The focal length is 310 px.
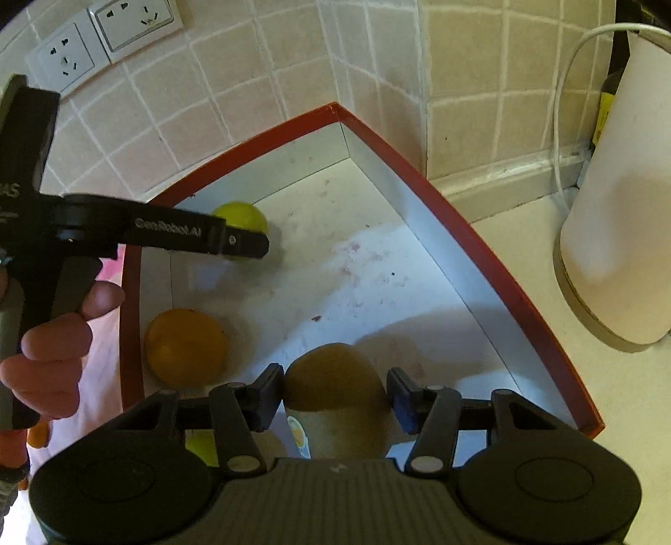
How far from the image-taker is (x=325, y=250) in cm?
24.6

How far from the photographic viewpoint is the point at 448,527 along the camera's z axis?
39 millimetres

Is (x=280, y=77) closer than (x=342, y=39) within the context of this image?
No

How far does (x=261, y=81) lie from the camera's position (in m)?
0.29

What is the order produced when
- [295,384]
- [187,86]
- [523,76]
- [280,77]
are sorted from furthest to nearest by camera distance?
[280,77], [187,86], [523,76], [295,384]

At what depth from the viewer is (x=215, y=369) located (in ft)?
0.63

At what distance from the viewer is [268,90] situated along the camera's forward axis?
30.7 centimetres

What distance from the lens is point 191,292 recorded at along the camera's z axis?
0.847 feet

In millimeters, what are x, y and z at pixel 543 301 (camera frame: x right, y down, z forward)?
(186, 2, 239)

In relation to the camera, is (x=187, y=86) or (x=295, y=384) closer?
(x=295, y=384)

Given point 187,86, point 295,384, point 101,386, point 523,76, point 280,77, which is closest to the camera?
point 295,384

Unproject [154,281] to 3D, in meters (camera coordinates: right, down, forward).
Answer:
(-0.155, -0.015, 0.241)

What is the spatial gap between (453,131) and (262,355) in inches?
8.85

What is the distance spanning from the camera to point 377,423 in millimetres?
114

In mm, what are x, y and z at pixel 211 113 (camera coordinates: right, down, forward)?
(-144, -215, 301)

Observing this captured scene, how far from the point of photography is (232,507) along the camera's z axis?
0.143ft

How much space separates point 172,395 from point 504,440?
0.09 m

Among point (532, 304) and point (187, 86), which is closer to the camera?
point (532, 304)

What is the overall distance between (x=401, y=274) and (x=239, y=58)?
0.957 ft

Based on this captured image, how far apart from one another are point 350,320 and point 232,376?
0.298ft

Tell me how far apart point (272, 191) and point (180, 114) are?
157mm

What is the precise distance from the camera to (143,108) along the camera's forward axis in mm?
257

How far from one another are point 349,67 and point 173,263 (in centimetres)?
27.2
